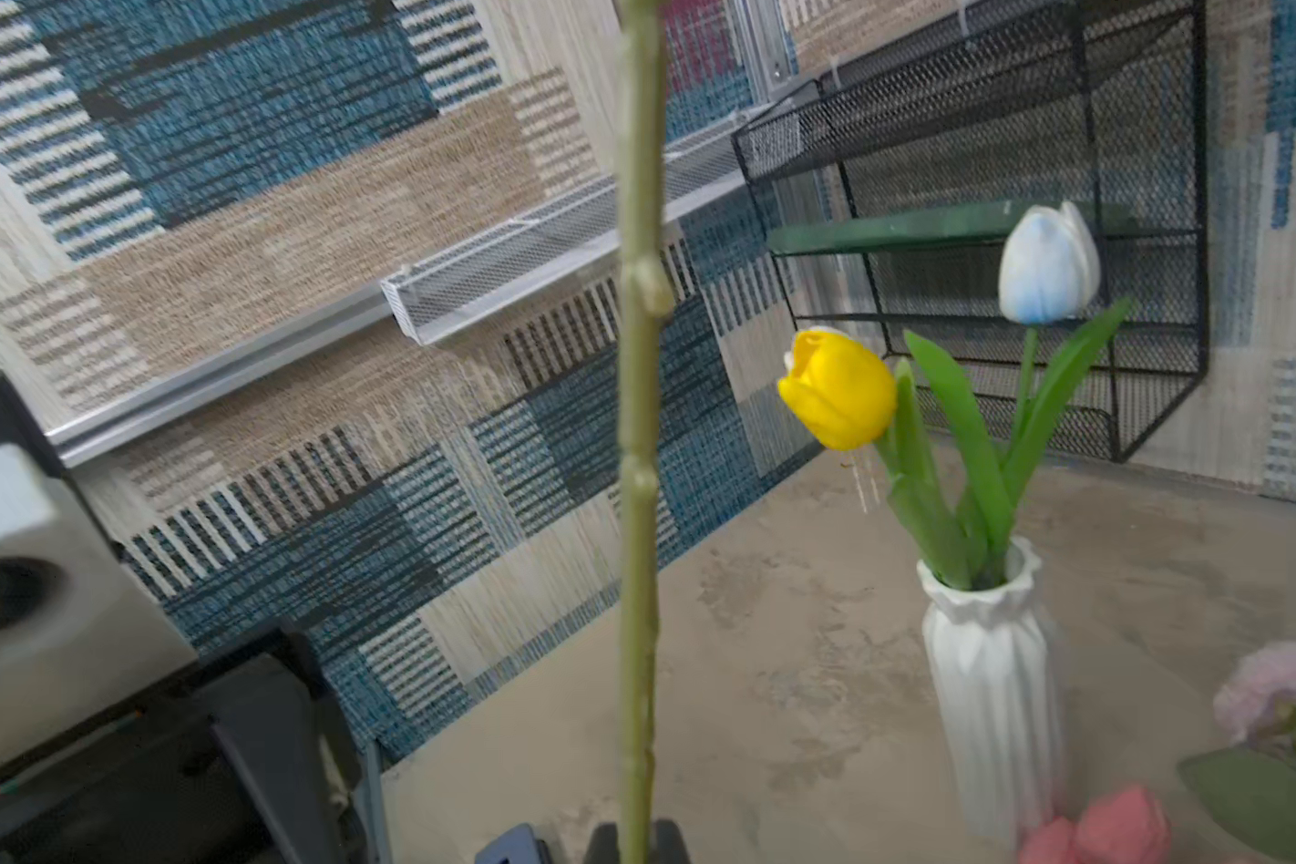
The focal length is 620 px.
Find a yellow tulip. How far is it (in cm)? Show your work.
Position in the image: (841, 395)
Opposite edges: (786, 360), (888, 423)
Span in the image = sqrt((888 - 786)^2 + (423 - 360)^2) = 120 px
Physical span ≈ 4.3 cm
Distance = focal length * physical span / span in the image = 620 * 4.3 / 120 = 22.2 cm
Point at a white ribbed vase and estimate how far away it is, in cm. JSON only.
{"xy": [987, 630], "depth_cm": 29.4}
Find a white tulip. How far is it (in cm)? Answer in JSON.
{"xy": [1048, 281], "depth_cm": 24.8}
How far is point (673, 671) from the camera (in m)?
0.607
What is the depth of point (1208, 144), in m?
0.441
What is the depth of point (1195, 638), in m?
0.425
